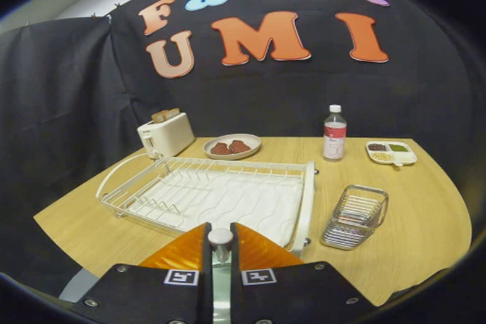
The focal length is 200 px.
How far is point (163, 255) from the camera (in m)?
0.097
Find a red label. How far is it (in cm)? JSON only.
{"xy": [336, 133], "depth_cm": 44.1}
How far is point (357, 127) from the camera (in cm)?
69.2
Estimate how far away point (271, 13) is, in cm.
63.7
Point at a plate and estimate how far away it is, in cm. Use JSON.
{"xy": [251, 139], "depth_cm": 73.5}
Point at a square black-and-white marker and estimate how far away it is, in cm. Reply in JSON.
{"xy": [180, 276], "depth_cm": 7.2}
